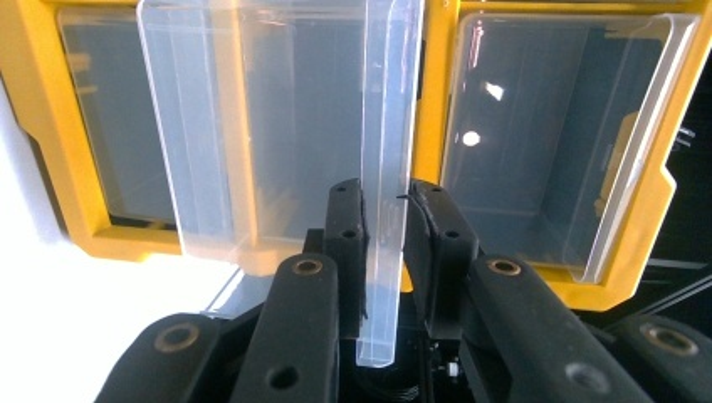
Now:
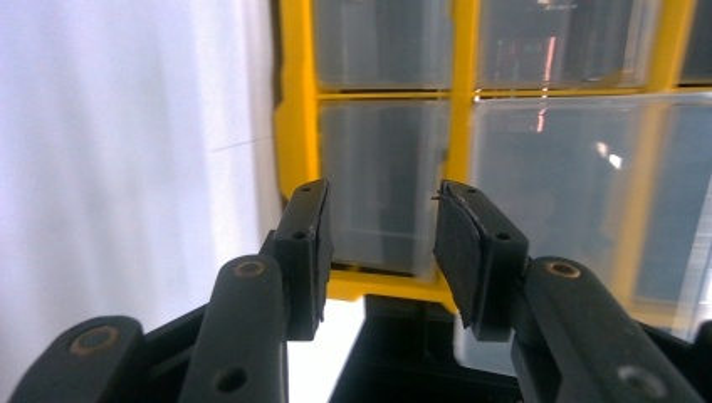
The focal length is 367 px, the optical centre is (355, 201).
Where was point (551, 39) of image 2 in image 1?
out of view
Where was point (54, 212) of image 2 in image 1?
out of view
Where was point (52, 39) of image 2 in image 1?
out of view
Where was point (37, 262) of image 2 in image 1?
out of view
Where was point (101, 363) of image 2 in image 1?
on the gripper
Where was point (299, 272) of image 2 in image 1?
on the gripper
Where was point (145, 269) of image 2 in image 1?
out of view
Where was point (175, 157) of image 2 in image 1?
out of view
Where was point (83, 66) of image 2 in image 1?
out of view
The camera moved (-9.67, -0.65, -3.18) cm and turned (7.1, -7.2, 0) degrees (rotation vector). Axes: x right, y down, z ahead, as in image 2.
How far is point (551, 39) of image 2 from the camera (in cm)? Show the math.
Match in image 1: out of view, so can't triangulate
Depth ≈ 18.8 cm
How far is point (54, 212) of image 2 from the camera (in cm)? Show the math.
Match in image 1: out of view, so can't triangulate
Depth ≈ 10.6 cm
